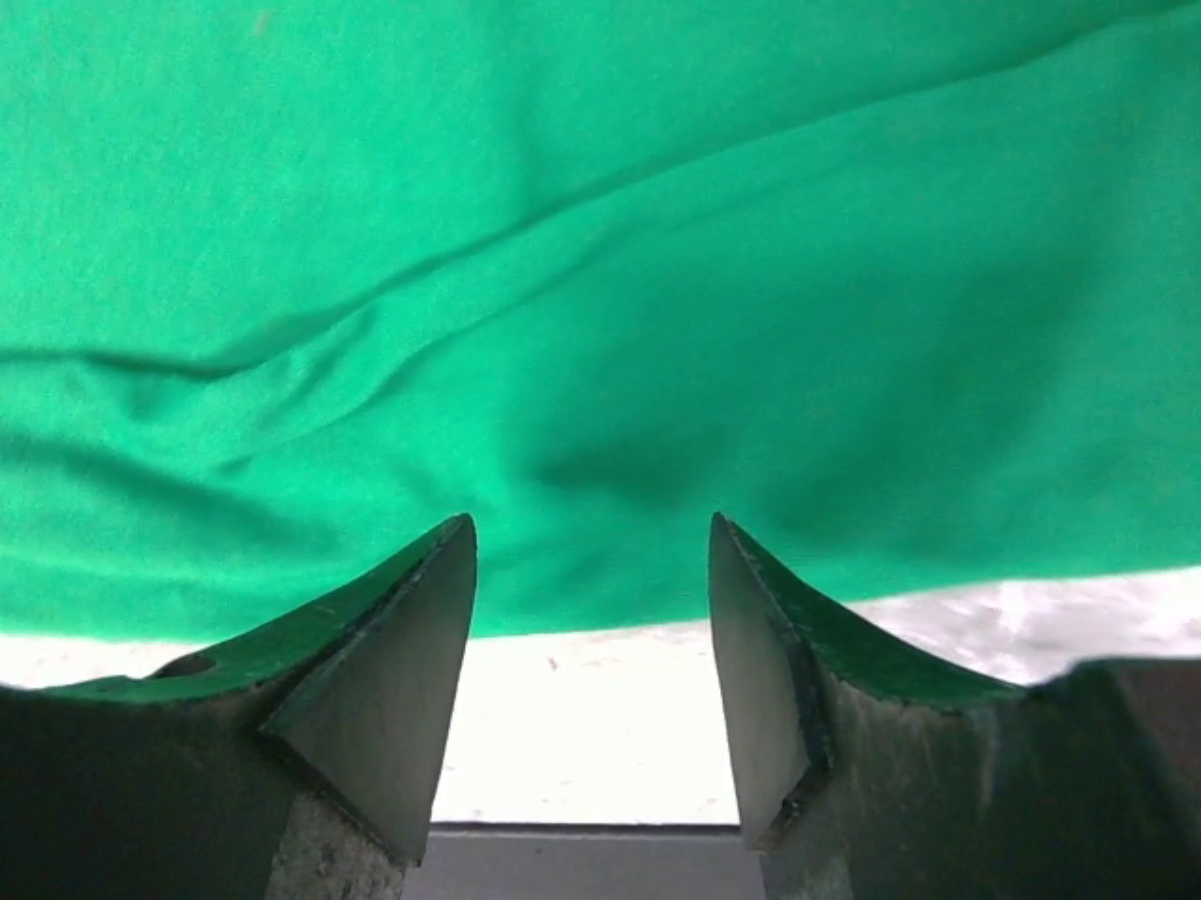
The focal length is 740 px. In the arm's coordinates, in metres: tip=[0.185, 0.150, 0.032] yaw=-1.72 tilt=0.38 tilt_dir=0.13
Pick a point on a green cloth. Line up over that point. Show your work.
Green cloth: pixel (836, 272)
Going straight down, the gripper lands at: (604, 479)
Error right in the picture ≈ 0.045 m
Error up in the picture ≈ 0.049 m
Picture right, in the arm's axes = (cos(yaw), sin(yaw)) = (cos(-1.72), sin(-1.72)) = (-0.149, -0.989)
Picture up, in the arm's axes = (-sin(yaw), cos(yaw)) = (0.989, -0.149)
Move = error right * picture right + error up * picture up = 0.045 * (-0.149, -0.989) + 0.049 * (0.989, -0.149) = (0.042, -0.052) m
Goal = tip + move = (0.185, 0.150) + (0.042, -0.052) = (0.227, 0.098) m
Length of the move = sqrt(0.042^2 + (-0.052)^2) = 0.067 m
Lined up to begin with (within 0.02 m)? 0.067 >= 0.02, so no
